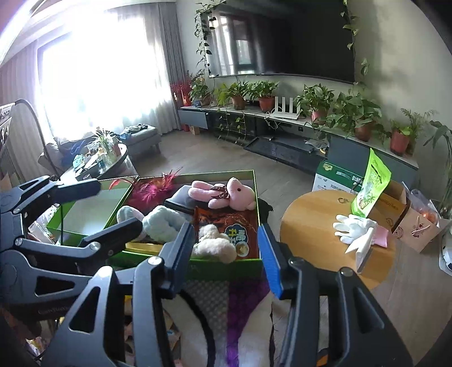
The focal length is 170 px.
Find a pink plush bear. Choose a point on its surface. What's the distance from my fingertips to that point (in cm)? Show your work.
Where the fingertips would meet: at (228, 231), depth ≈ 12.9 cm
Pink plush bear: at (236, 195), depth ≈ 28.9 cm
Forward = object depth − fingertip depth = 28.9 − 12.9 = 16.0 cm
Right of the fingertips ≈ 1.4 cm
Down from the fingertips ≈ -1.7 cm
Straight-line distance = √(forward² + right² + down²) = √(16.0² + 1.4² + (-1.7)²) = 16.2 cm
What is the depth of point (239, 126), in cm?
162.6
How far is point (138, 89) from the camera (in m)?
2.044
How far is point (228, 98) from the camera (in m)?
1.563
